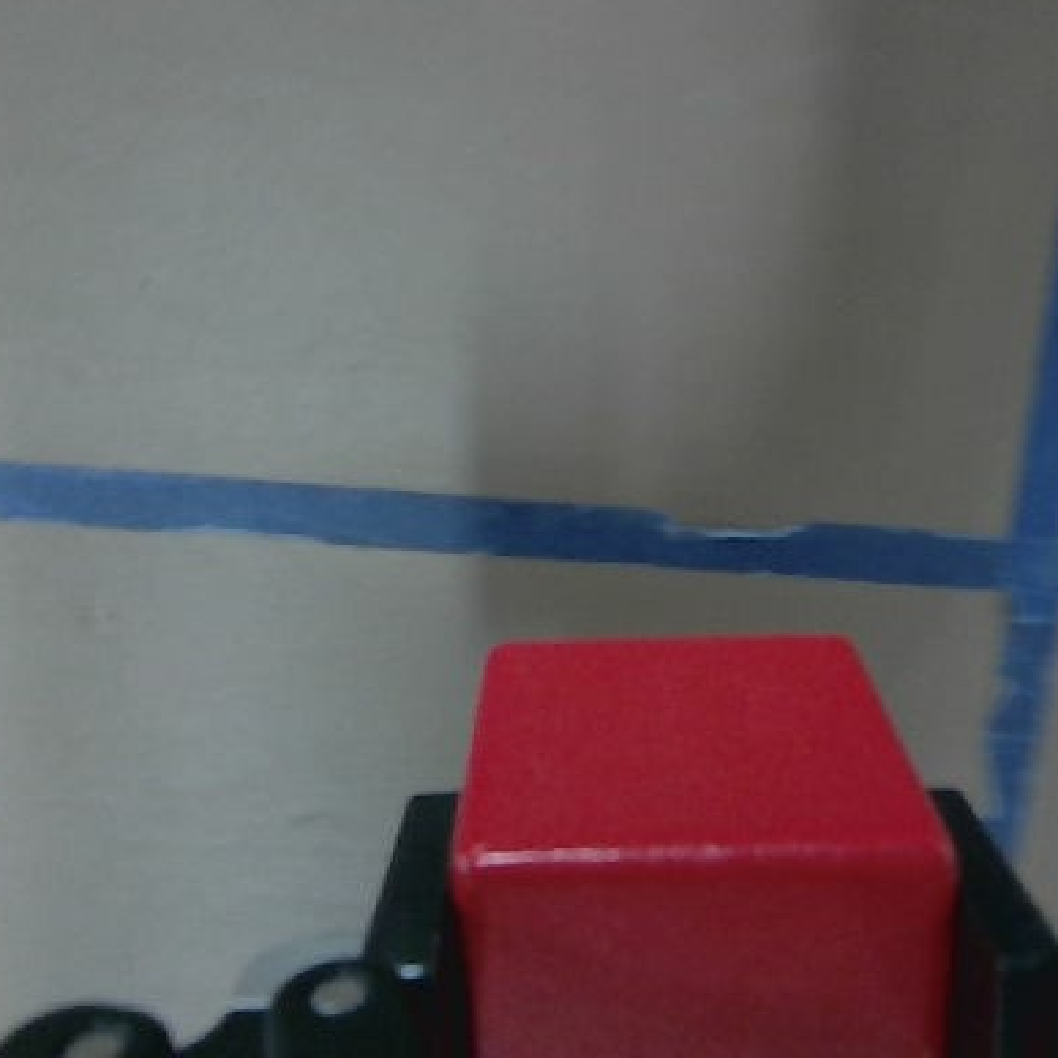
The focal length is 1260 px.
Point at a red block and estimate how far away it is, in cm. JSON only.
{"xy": [704, 868], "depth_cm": 12.7}
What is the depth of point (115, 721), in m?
0.236
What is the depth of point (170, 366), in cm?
22.4
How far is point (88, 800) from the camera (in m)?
0.238
